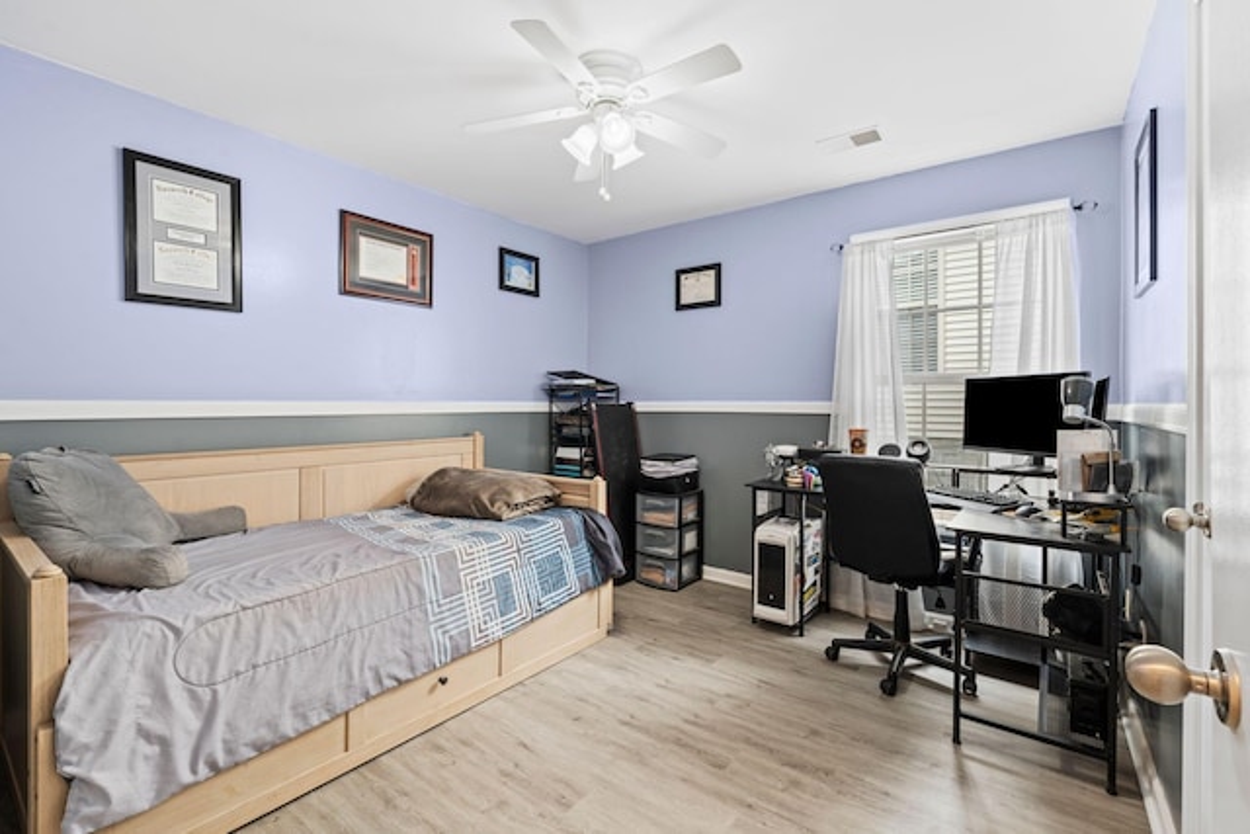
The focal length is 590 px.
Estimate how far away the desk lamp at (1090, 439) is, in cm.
195.3
